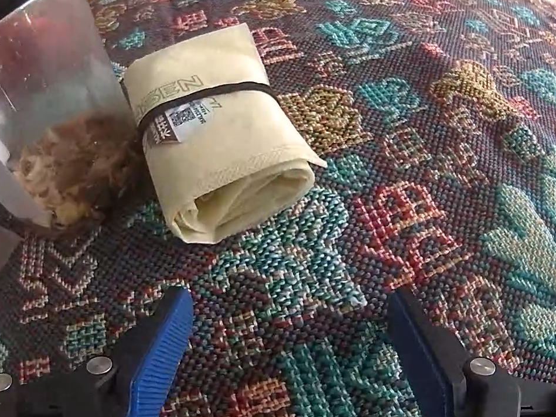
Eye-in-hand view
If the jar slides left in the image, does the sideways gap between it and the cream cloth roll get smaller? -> no
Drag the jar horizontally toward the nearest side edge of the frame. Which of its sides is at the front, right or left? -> left
